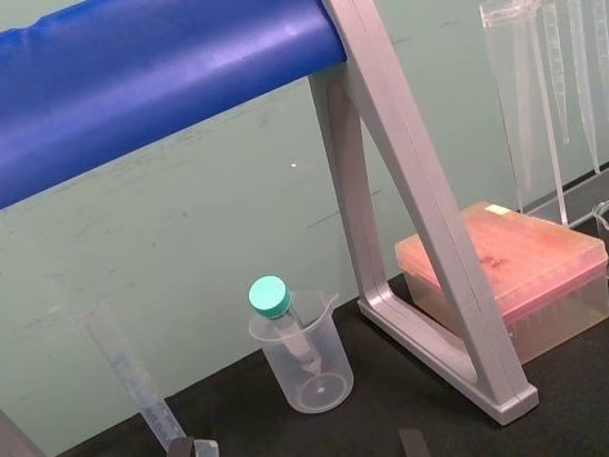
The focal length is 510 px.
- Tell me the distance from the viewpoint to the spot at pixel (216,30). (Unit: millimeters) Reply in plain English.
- The estimated depth of the spot at pixel (216,30) from the camera is 248mm.
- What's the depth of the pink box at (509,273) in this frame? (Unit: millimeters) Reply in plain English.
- The pink box at (509,273) lies at roughly 306mm from the camera.
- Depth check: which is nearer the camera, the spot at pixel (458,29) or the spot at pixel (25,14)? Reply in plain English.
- The spot at pixel (458,29) and the spot at pixel (25,14) differ in depth, and the closer of them is the spot at pixel (25,14).
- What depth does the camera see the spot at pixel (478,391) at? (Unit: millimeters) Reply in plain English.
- The distance between the lens and the spot at pixel (478,391) is 295mm.
